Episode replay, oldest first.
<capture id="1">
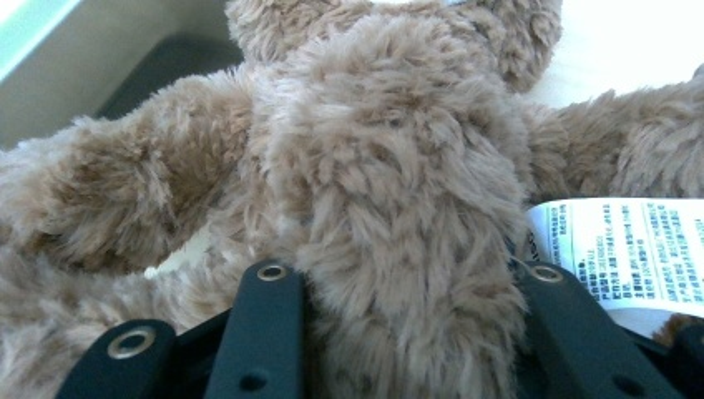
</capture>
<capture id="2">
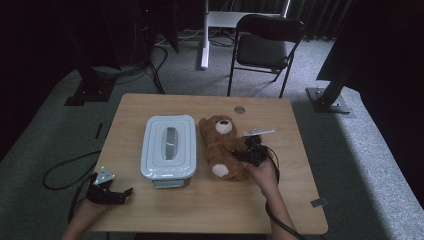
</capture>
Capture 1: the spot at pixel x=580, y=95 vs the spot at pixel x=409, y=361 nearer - The spot at pixel x=409, y=361.
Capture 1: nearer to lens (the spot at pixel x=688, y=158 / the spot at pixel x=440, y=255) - The spot at pixel x=440, y=255.
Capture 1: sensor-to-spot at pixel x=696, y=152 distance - 9.1 centimetres.
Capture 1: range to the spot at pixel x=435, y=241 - 7.0 centimetres.
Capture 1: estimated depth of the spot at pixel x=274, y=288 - 6.9 centimetres.
